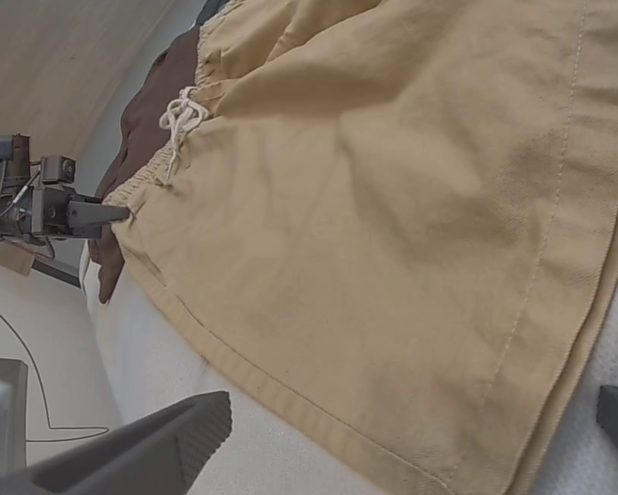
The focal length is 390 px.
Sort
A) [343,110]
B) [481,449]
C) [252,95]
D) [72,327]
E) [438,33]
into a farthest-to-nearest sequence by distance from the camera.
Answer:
1. [72,327]
2. [252,95]
3. [343,110]
4. [438,33]
5. [481,449]

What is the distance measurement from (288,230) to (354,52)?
0.098 metres

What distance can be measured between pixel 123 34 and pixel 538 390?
1.149 metres

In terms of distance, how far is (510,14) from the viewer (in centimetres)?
12.1

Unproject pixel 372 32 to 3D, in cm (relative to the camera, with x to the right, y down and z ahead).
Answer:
(2.9, -10.8, 17.9)

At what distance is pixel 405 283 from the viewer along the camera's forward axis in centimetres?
13.3

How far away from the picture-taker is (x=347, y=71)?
0.637ft

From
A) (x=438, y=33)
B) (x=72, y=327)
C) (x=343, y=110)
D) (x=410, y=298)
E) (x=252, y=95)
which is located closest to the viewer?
(x=410, y=298)

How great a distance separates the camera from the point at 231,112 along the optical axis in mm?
315

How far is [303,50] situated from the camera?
0.225 m

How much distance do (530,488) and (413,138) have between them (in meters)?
0.127

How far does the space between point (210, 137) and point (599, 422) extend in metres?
0.323

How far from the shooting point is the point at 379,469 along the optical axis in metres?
0.121

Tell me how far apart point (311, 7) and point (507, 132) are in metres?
0.213

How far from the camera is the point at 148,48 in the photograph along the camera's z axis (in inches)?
37.68

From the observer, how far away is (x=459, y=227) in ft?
0.399

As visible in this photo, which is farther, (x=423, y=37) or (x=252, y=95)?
(x=252, y=95)

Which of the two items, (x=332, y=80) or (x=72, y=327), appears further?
(x=72, y=327)

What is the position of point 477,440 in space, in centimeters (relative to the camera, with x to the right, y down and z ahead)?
(4.3, 5.4, 9.6)

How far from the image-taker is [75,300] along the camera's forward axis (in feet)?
3.357

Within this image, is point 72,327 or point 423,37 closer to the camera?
point 423,37

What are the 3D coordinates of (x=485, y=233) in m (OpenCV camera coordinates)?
(0.054, -0.004, 0.114)

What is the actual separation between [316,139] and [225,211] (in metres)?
0.083
